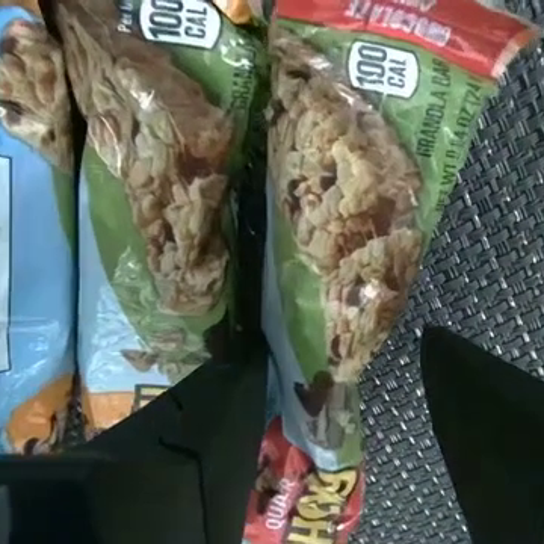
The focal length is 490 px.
Are my finger tips less than 0.95 inches off from the red-trimmed green bar near (x=348, y=227)?
Answer:
no
